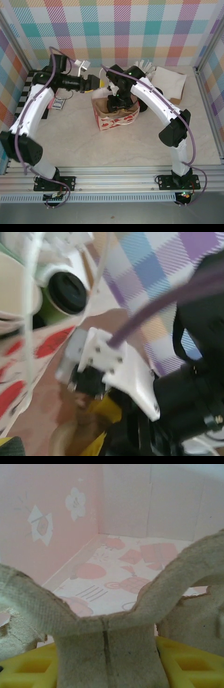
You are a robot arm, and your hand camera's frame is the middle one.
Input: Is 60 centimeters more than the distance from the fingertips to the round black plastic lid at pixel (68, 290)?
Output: yes
